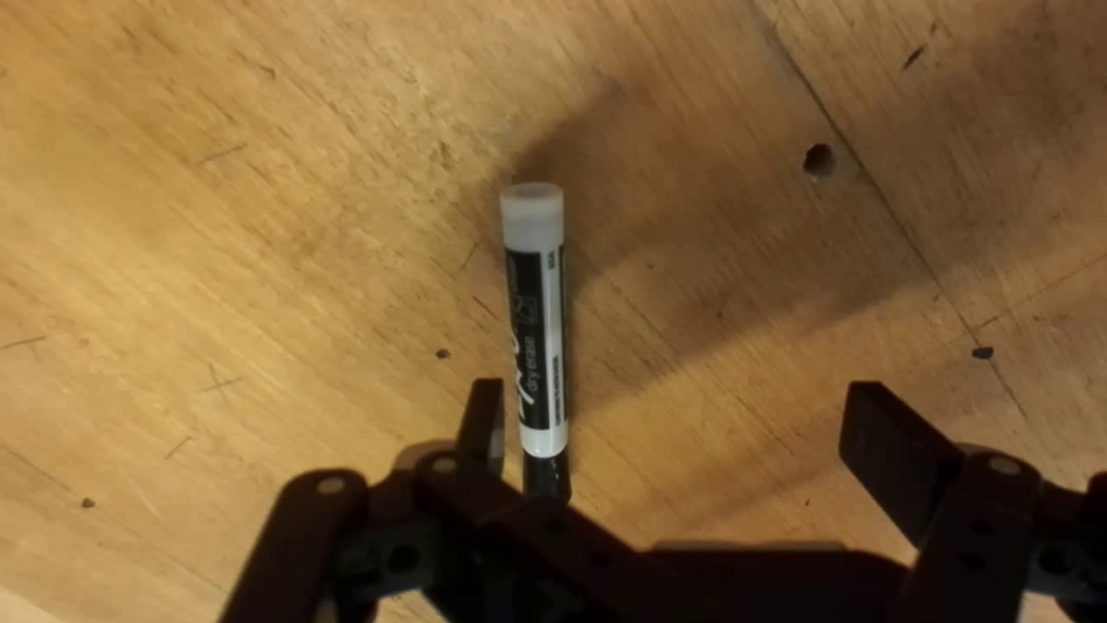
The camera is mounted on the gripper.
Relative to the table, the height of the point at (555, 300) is 16 mm.
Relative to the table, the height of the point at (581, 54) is 0 mm.
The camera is 186 mm above the table.
